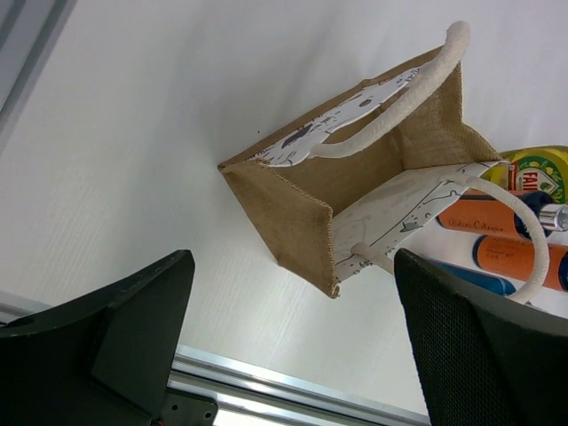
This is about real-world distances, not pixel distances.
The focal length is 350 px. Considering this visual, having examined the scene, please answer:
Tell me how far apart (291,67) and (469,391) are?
0.40 m

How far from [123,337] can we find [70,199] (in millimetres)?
327

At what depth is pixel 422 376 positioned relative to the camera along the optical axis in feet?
0.38

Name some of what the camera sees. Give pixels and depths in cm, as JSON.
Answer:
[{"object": "yellow bottle", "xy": [534, 169], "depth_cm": 42.8}, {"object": "orange bottle", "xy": [484, 223], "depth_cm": 41.9}]

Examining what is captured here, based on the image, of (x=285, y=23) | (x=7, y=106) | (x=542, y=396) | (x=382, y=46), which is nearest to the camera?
(x=542, y=396)

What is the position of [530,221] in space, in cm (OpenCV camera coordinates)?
(19.6, 0.6, 27.8)

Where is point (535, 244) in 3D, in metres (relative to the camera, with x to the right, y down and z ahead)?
(0.199, 0.025, 0.276)

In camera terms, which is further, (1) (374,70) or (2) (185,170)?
(1) (374,70)

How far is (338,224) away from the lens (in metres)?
0.39

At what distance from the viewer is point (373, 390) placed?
48.2 centimetres

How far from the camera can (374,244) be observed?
31.3cm

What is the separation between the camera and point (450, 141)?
0.35 m

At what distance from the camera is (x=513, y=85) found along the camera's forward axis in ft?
1.71

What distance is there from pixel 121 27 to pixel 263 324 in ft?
1.21

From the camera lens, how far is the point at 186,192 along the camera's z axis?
391 millimetres

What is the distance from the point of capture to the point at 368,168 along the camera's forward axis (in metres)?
0.45

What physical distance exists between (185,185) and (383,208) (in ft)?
0.72
